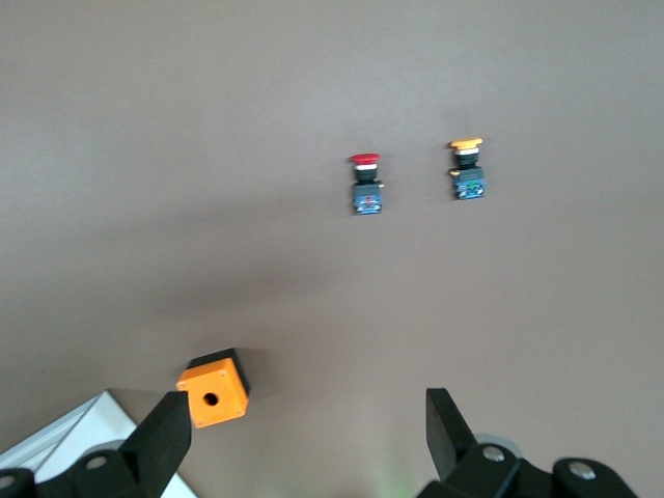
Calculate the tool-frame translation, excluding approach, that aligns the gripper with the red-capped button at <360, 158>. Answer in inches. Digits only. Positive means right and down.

(1.9, -5.4)

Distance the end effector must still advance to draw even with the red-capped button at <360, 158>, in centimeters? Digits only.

37.5

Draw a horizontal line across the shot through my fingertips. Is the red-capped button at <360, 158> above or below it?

above

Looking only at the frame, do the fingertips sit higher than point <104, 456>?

yes

